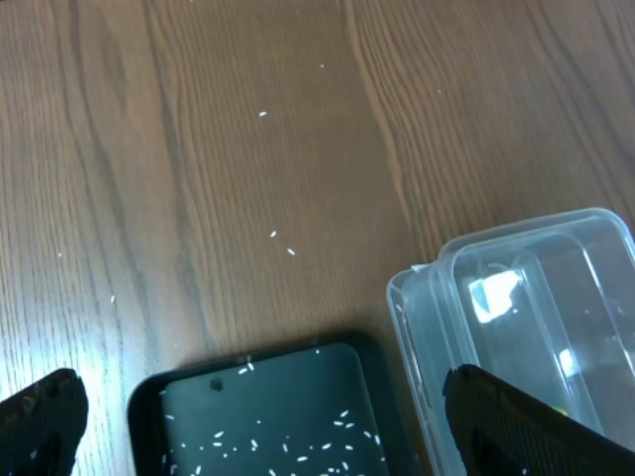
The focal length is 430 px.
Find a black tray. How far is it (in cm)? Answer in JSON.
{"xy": [269, 398], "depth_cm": 33.1}
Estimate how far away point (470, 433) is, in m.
0.086
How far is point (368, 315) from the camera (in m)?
0.352
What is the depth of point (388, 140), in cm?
38.8
